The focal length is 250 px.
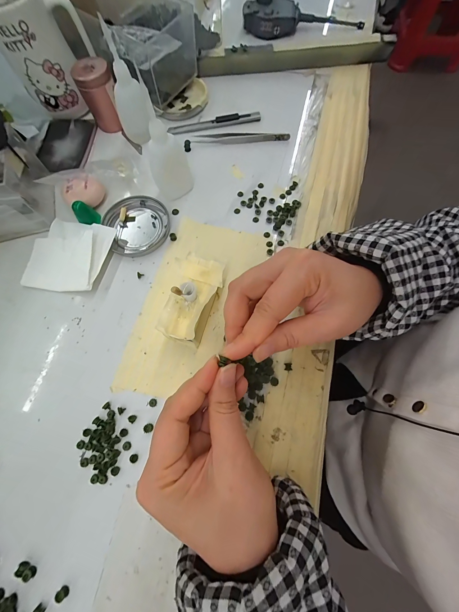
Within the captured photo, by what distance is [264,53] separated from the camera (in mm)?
357

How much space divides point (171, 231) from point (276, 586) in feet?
0.974

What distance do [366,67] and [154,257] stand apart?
42.2 centimetres

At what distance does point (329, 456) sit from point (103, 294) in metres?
0.352

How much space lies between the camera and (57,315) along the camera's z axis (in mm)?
267

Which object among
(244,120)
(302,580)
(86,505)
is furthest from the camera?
(244,120)

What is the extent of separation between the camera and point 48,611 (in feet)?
0.623

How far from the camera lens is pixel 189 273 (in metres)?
0.238

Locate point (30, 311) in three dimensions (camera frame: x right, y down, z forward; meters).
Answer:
(-0.215, 0.006, 0.269)

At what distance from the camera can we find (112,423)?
22.6cm

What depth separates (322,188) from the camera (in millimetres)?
296

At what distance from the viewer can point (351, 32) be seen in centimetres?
39.7

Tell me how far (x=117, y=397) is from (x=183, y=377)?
6.5 cm

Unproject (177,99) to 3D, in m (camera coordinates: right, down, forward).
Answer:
(-0.076, -0.305, 0.369)

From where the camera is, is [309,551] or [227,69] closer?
[309,551]

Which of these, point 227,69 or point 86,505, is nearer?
point 86,505

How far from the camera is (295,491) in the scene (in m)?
0.169

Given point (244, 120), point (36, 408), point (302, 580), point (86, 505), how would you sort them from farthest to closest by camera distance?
point (244, 120)
point (36, 408)
point (86, 505)
point (302, 580)

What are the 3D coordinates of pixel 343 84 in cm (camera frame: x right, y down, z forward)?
(16.2, -31.5, 35.5)

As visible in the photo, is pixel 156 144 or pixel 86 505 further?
pixel 156 144

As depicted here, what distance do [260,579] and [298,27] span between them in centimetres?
65.7

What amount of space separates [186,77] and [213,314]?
36.2 cm

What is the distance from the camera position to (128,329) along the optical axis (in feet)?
0.842
